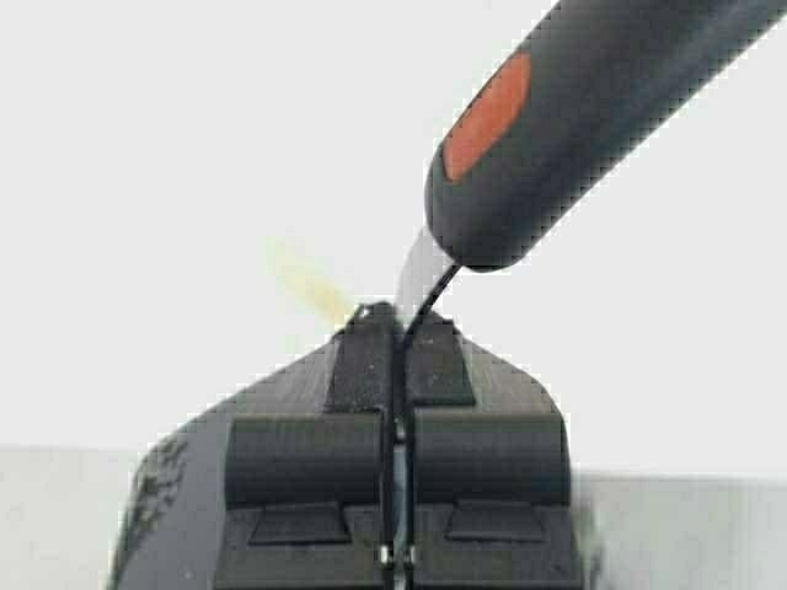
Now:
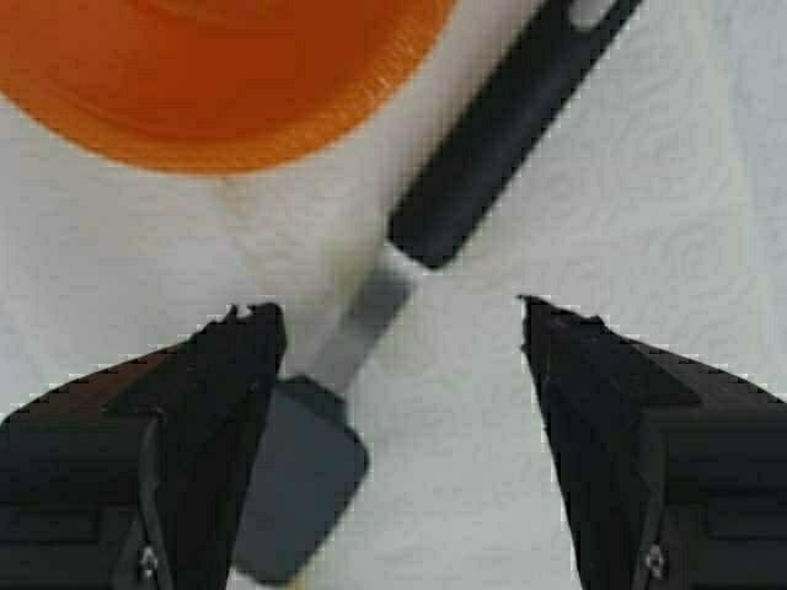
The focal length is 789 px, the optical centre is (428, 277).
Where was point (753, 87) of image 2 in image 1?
out of view
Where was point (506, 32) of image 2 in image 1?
out of view
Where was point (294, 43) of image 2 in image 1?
out of view
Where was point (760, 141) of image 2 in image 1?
out of view
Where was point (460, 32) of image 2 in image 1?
out of view
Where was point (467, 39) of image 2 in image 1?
out of view
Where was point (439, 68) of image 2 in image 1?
out of view
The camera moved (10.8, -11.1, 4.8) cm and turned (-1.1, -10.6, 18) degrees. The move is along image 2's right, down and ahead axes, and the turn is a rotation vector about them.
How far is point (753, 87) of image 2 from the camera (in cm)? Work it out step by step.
Match in image 1: out of view, so can't triangulate
Estimated depth ≈ 27.2 cm
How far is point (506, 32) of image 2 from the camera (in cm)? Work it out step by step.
Match in image 1: out of view, so can't triangulate
Estimated depth ≈ 27.2 cm
